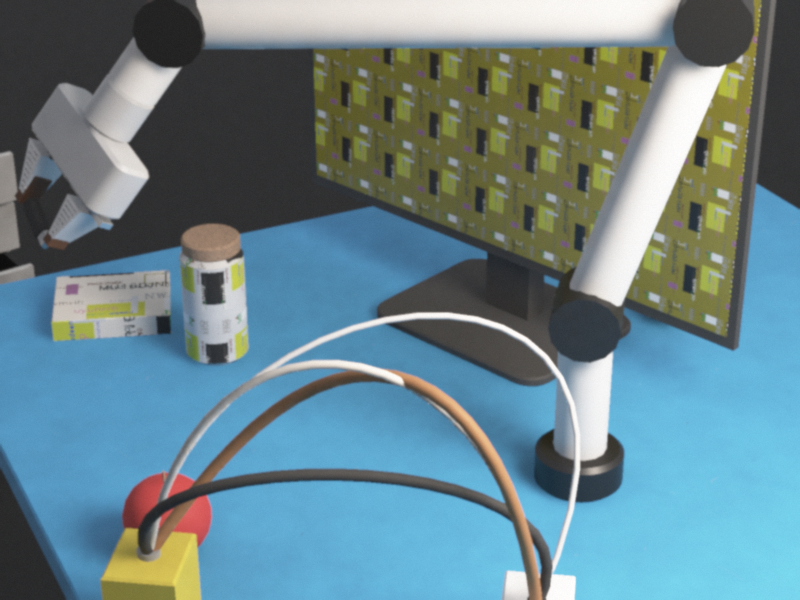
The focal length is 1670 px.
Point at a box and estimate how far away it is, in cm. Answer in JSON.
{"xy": [112, 305], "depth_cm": 168.3}
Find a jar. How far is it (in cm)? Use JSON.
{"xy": [213, 294], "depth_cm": 157.8}
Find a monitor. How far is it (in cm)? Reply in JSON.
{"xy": [538, 181], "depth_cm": 158.6}
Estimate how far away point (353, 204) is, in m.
4.088
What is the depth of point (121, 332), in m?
1.669
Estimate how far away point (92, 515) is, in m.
1.405
